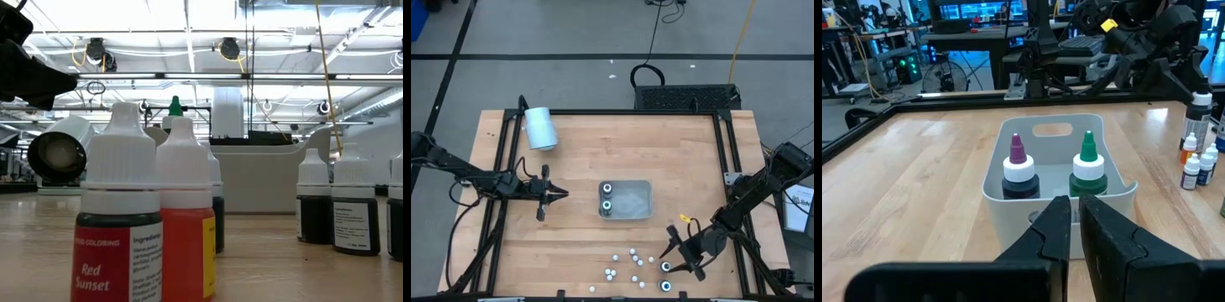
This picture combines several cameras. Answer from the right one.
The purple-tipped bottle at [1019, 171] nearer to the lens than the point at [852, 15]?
yes
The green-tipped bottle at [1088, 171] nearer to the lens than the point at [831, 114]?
yes
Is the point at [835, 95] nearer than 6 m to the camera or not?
yes
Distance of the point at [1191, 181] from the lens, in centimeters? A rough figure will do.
It's about 34 cm away.
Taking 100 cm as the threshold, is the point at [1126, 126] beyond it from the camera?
no
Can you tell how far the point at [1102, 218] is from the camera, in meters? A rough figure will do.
Its depth is about 0.08 m.
